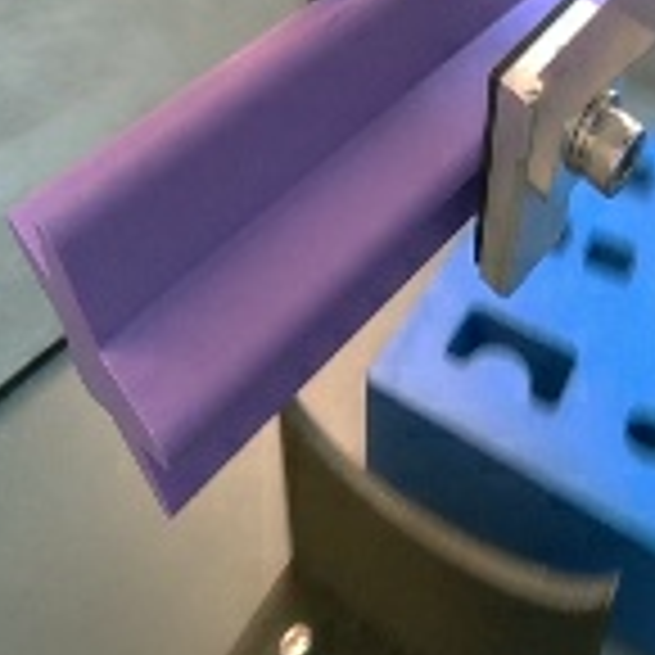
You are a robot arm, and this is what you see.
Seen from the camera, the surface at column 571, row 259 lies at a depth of 32.9 centimetres.
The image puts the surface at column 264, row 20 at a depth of 50.8 centimetres.
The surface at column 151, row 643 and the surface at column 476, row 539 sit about 13.1 centimetres from each other.
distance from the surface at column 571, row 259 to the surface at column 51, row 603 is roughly 25.2 centimetres
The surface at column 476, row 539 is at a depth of 28.9 centimetres.
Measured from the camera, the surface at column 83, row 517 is 31.7 centimetres away.
